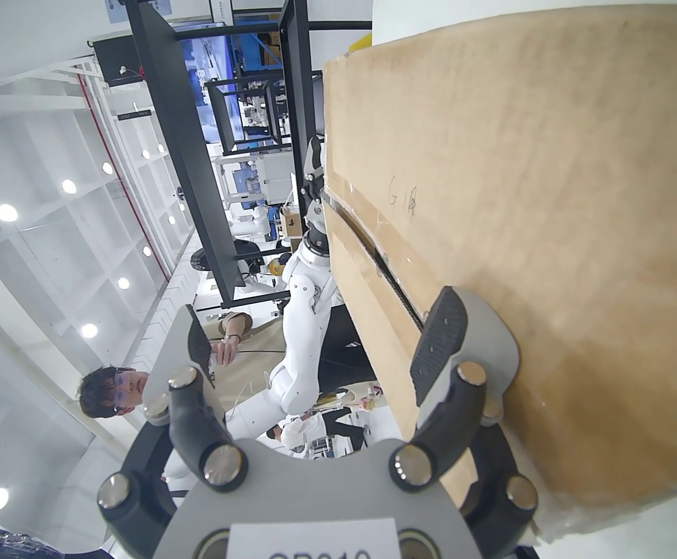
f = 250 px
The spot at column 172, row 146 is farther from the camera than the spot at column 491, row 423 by 516 mm.
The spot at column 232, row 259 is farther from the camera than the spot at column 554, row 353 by 866 mm.
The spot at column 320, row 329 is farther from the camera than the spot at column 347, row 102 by 332 mm.
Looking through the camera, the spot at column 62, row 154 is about 3590 mm away.
